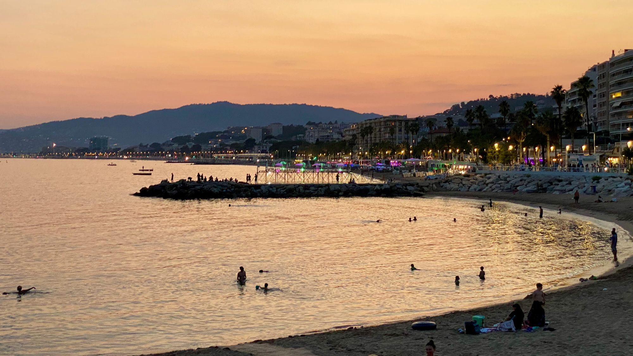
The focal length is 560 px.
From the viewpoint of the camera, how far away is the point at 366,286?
942 inches

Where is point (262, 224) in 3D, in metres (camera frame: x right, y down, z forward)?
(-4.67, 4.03, 48.66)

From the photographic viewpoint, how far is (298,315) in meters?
19.7

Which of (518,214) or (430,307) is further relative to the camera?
(518,214)

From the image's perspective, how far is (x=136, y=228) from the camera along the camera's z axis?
46.5 metres

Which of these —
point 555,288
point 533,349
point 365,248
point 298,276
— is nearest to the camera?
point 533,349

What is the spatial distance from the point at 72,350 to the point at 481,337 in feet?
38.1

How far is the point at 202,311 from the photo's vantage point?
20375 mm

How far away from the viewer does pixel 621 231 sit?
120ft

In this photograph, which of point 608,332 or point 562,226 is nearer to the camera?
point 608,332

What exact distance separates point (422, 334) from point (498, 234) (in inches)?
1060

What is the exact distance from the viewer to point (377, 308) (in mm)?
20250

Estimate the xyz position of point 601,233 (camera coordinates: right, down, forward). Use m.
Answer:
(18.88, 3.65, 37.28)

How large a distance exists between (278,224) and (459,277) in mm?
25903

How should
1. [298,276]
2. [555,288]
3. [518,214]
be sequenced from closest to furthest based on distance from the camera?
[555,288] → [298,276] → [518,214]

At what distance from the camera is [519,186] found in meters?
71.3

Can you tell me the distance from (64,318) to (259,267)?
1068 cm

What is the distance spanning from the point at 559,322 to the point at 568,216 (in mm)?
35461

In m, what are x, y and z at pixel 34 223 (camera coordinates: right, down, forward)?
(-26.06, 4.24, 51.91)

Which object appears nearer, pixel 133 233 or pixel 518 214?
pixel 133 233

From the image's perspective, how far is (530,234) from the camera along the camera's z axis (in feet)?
129

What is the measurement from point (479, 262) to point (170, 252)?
58.6 feet

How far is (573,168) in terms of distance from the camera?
231 ft
